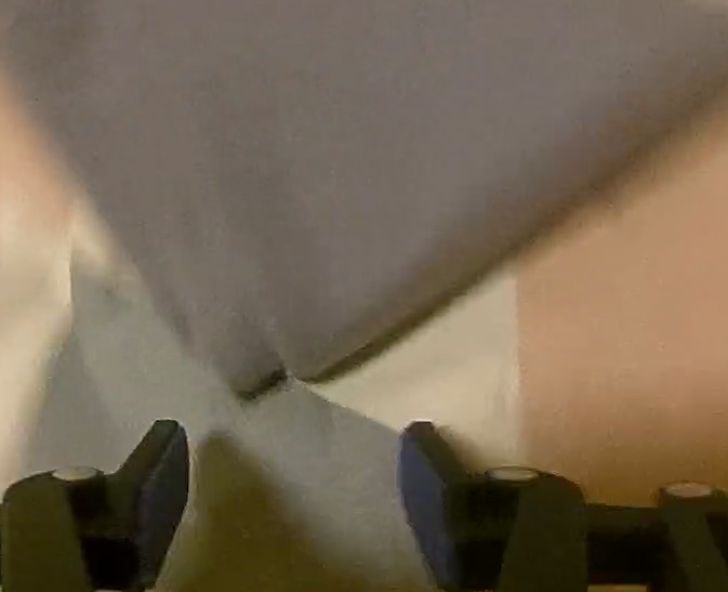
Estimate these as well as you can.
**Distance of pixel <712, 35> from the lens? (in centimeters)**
18.7 centimeters

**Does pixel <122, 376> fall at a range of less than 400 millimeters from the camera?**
yes

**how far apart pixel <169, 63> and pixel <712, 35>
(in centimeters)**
14.4 centimeters

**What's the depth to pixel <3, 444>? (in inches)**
6.8 inches

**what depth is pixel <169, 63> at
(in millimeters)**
204 millimeters

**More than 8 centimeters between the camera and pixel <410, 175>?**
yes

